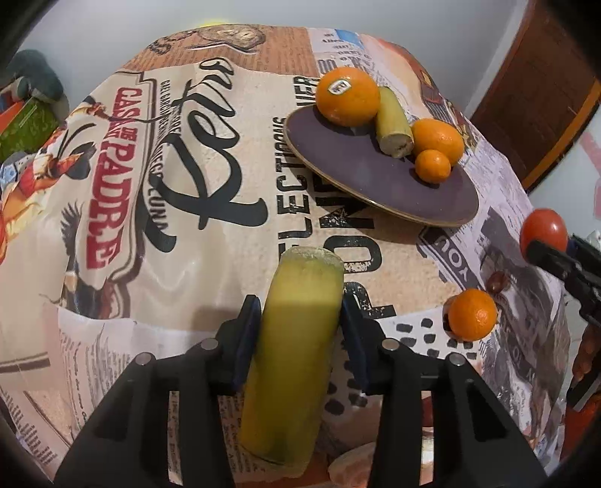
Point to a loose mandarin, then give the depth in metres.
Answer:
(471, 314), 0.111 metres

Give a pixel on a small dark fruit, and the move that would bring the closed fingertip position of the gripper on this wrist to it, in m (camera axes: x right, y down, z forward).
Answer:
[498, 282], offset (0.172, 0.000, 0.014)

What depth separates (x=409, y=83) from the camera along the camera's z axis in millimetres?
298

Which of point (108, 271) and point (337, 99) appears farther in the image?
point (337, 99)

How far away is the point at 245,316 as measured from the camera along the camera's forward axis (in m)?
0.10

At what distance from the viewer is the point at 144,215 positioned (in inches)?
5.12

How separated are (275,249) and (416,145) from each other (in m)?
0.17

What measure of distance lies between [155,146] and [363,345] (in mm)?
215

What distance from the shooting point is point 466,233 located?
175 millimetres

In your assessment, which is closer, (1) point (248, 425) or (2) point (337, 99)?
(1) point (248, 425)

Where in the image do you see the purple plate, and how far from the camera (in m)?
(376, 180), 0.179 m

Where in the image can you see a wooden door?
[537,94]

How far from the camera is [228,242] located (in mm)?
137

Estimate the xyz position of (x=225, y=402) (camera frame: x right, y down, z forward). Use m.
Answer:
(-0.040, 0.085, 0.096)

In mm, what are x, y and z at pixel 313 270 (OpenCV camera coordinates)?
(6, 13, 106)

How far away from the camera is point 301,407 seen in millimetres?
82

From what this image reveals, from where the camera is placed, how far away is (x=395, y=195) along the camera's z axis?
17.2 centimetres

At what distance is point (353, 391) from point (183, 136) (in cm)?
22.6

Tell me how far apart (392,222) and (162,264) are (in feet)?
0.54

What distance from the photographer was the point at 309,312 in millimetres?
97

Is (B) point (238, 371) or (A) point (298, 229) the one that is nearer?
(B) point (238, 371)
